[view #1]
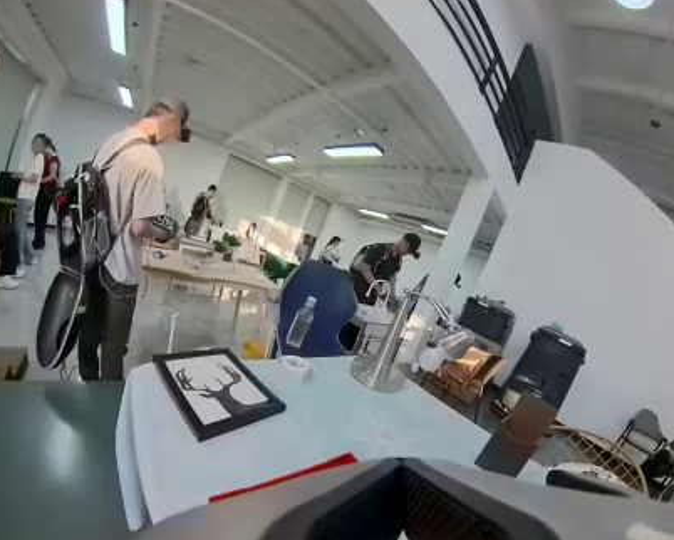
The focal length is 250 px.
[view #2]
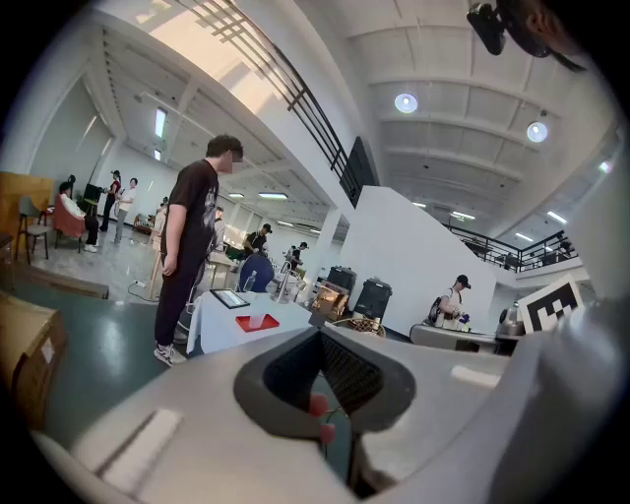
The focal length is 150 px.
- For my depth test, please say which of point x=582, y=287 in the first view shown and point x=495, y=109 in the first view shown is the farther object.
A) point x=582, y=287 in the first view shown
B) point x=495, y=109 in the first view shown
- B
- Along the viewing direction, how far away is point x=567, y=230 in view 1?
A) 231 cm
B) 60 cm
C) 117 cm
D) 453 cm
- A
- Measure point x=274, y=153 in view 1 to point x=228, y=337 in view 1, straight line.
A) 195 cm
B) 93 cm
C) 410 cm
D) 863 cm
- C
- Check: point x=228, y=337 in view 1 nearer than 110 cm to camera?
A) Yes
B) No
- B
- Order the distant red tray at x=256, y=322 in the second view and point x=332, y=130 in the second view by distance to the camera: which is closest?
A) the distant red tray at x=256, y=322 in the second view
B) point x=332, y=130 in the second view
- A
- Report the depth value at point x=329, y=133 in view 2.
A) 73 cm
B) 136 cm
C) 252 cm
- C
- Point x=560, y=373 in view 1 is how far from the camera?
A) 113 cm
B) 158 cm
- B
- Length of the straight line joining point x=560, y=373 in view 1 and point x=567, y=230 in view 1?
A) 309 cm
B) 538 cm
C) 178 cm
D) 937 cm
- C
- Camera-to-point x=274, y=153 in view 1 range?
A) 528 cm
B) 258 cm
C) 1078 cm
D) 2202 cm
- A
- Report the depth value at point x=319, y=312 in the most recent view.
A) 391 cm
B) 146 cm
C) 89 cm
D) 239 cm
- C
